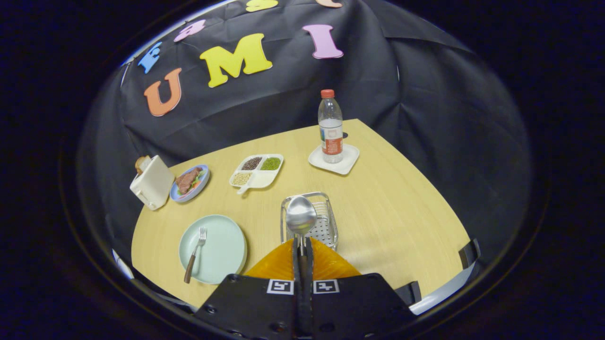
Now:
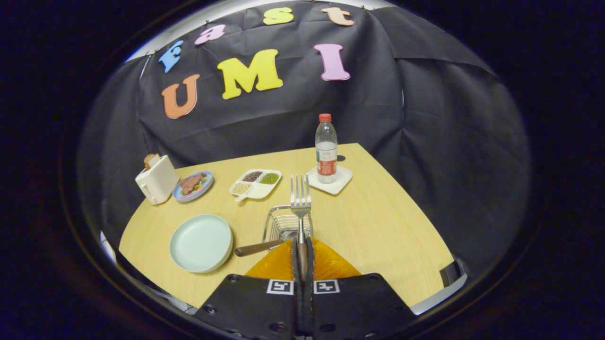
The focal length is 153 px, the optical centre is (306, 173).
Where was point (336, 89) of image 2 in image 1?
[330, 67]
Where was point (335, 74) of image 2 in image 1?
[328, 53]
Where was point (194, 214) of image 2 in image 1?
[196, 213]
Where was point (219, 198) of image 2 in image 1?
[220, 192]
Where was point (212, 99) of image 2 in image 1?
[197, 89]
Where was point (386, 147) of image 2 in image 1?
[385, 121]
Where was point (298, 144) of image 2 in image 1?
[296, 124]
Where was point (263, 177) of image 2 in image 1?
[264, 163]
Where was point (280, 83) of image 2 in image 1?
[269, 65]
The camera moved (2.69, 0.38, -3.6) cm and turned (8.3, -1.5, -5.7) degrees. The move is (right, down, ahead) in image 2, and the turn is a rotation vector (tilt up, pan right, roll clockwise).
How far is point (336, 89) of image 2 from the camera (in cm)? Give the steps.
Match in image 1: (330, 67)
Lens distortion: too large to triangulate
Depth by eye ≈ 70.2 cm
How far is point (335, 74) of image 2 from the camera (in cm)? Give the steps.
Match in image 1: (328, 53)
Lens distortion: too large to triangulate
Depth by eye ≈ 64.6 cm
